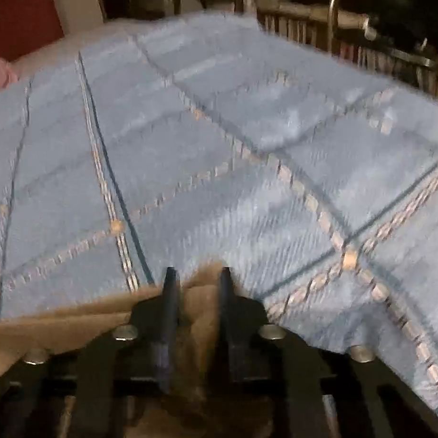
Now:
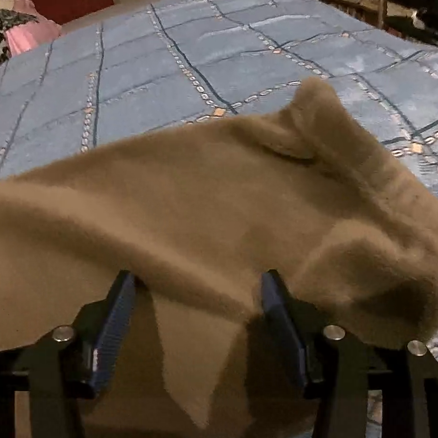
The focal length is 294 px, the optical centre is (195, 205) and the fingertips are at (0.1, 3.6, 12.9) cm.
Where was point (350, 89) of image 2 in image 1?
[269, 183]
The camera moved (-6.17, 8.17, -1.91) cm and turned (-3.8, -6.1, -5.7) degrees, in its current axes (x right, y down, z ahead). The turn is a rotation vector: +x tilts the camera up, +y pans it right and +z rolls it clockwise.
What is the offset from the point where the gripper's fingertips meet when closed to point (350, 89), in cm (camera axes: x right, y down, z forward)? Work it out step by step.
Same point in image 1: (269, 183)
Lens distortion: too large to triangulate
Depth ≈ 23.3 cm
Right of the camera ≈ 14.6 cm
Down from the camera ≈ -10.9 cm
From the fingertips = (right, down, depth) - fingertips = (14.6, -10.9, 23.3) - (0.1, 3.6, 12.9) = (14.5, -14.5, 10.4) cm
Is that point where the fingertips would close? no
